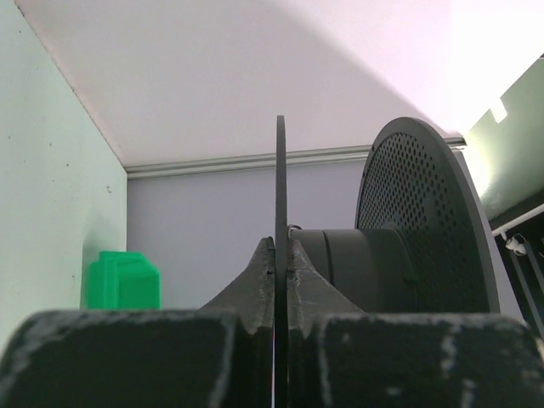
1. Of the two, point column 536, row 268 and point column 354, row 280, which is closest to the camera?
point column 354, row 280
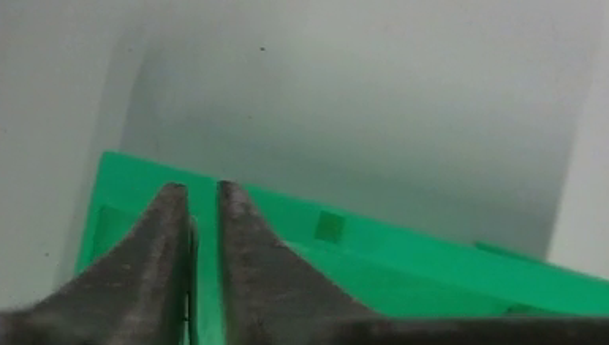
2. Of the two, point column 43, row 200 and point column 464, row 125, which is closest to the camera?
point column 43, row 200
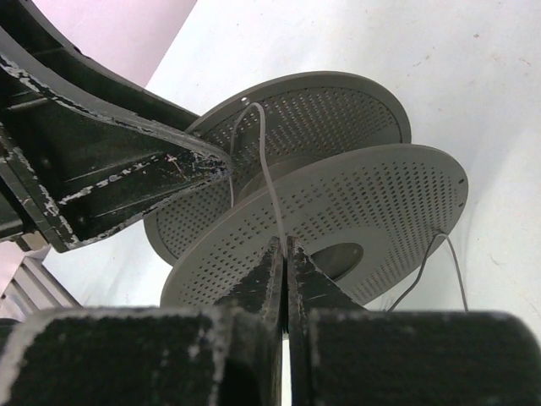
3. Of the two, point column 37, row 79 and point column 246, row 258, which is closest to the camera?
point column 37, row 79
